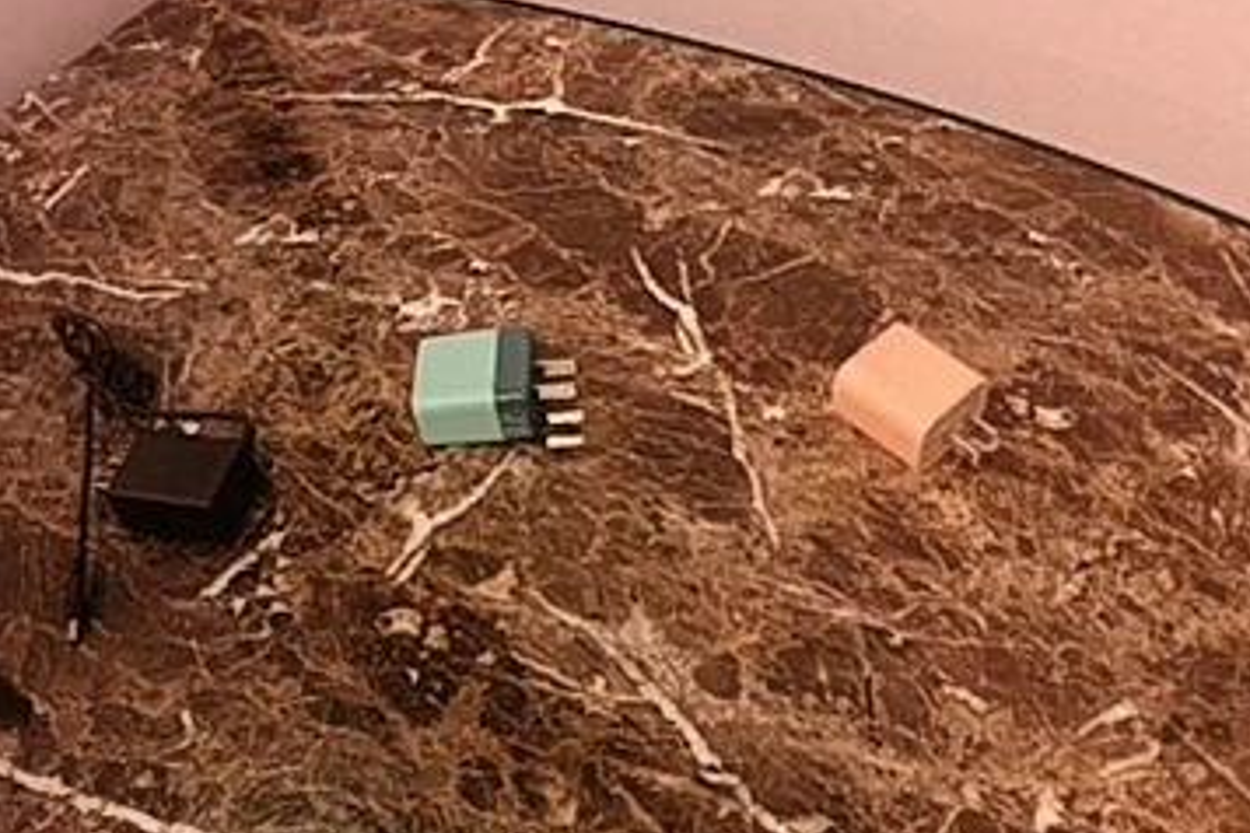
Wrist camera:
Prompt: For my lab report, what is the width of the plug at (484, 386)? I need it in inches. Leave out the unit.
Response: 1.7

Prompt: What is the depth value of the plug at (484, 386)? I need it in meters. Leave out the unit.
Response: 0.440

